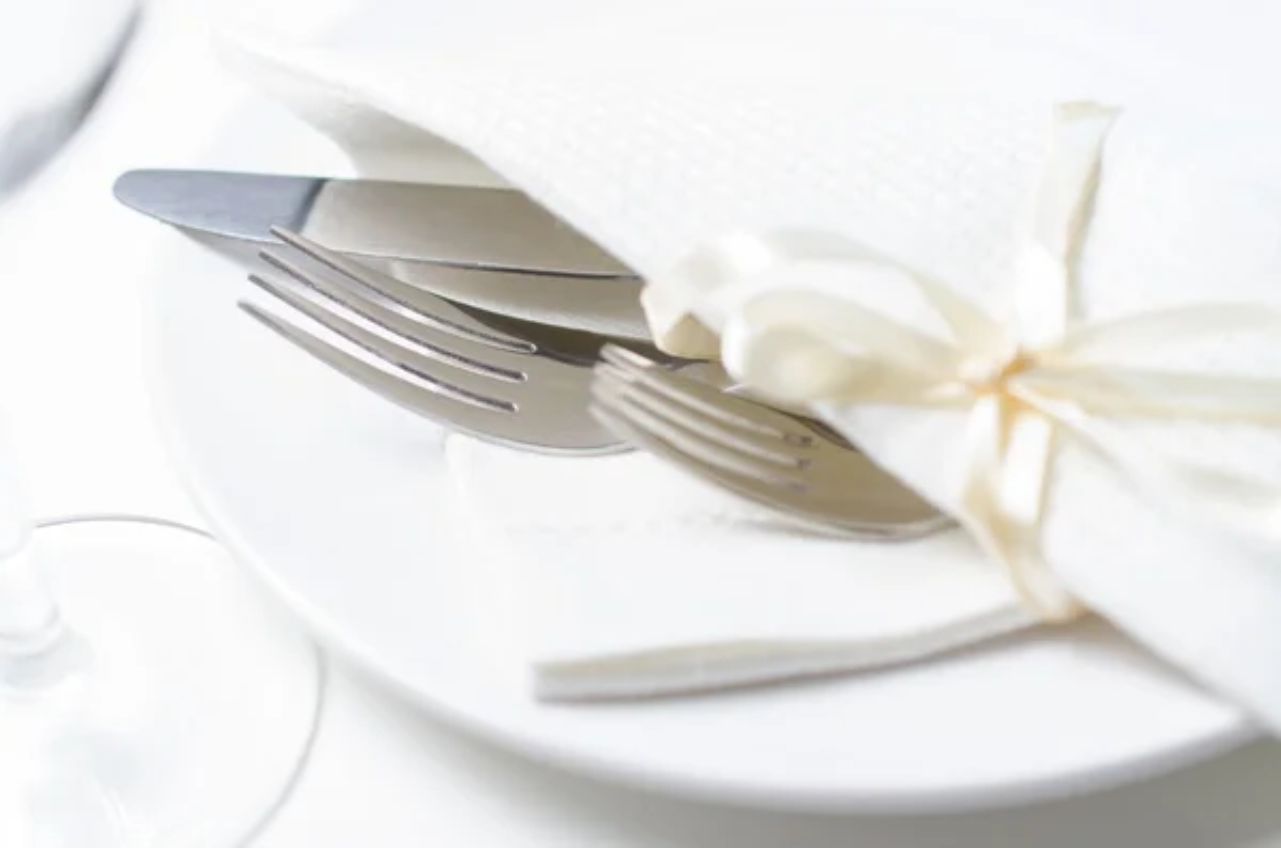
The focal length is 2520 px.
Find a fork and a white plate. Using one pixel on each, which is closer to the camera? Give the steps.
Fork: pixel (440, 353), depth ≈ 41.6 cm
White plate: pixel (430, 641), depth ≈ 37.0 cm
Depths: 37.0 < 41.6
Answer: white plate
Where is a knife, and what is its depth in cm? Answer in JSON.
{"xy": [410, 240], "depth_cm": 43.9}
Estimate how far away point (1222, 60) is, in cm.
47.7
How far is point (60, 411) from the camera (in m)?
0.47
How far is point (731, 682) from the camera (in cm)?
36.1
